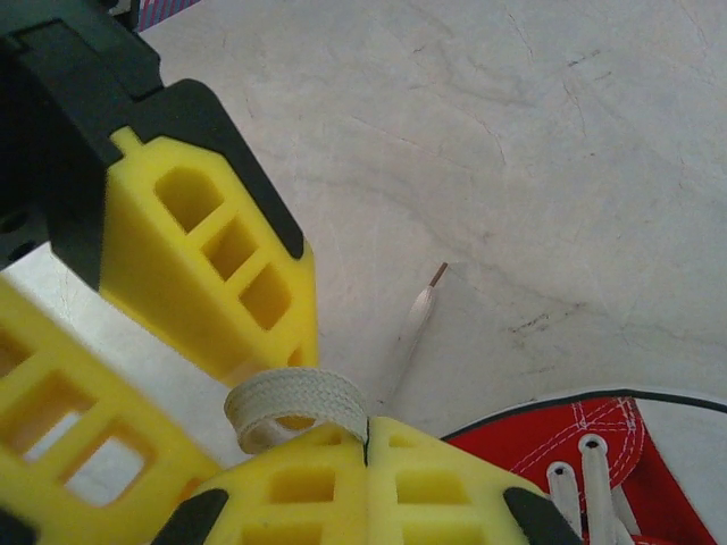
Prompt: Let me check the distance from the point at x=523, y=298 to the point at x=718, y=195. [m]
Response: 0.126 meters

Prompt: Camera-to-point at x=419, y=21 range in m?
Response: 0.369 meters

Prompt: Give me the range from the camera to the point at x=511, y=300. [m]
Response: 0.241 meters

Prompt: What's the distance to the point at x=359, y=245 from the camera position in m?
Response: 0.275 meters

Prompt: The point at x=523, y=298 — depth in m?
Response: 0.240 meters

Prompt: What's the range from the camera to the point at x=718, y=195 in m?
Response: 0.247 meters

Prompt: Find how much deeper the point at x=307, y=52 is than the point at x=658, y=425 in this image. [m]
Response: 0.209 meters

